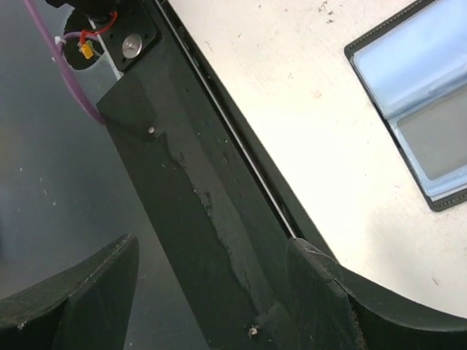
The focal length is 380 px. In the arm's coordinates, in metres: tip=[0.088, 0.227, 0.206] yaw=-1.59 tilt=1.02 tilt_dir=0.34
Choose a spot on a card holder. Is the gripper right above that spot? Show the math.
Card holder: pixel (441, 68)
Going straight down, the gripper lands at: (334, 228)
Error right in the picture ≈ 0.086 m
Error up in the picture ≈ 0.126 m
Picture right, in the arm's axes = (cos(yaw), sin(yaw)) = (cos(-1.59), sin(-1.59)) = (-0.019, -1.000)
Picture up, in the arm's axes = (-sin(yaw), cos(yaw)) = (1.000, -0.019)
Move = error right * picture right + error up * picture up = 0.086 * (-0.019, -1.000) + 0.126 * (1.000, -0.019) = (0.124, -0.088) m
Target = tip + move = (0.088, 0.227) + (0.124, -0.088) = (0.212, 0.139) m
Length of the move = sqrt(0.124^2 + (-0.088)^2) = 0.152 m
Lined up (within 0.02 m)? 0.152 >= 0.02, so no
